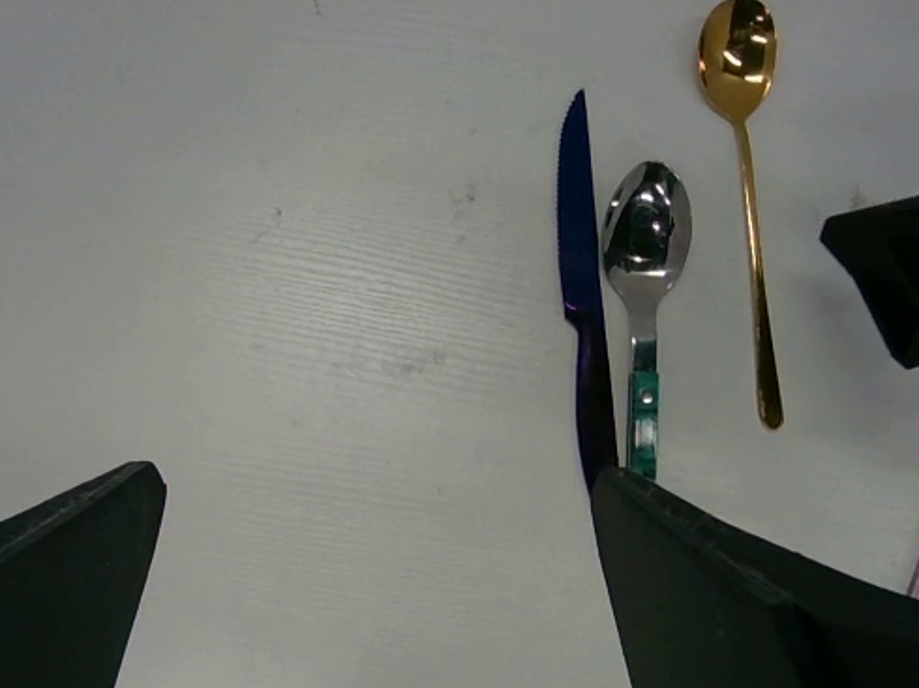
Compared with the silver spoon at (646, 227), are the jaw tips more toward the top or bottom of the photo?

bottom

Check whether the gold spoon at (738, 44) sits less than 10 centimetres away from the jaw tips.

no

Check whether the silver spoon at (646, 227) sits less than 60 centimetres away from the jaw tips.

yes

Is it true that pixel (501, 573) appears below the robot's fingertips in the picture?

yes

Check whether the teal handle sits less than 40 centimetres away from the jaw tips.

yes

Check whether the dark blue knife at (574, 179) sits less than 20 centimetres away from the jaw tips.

no

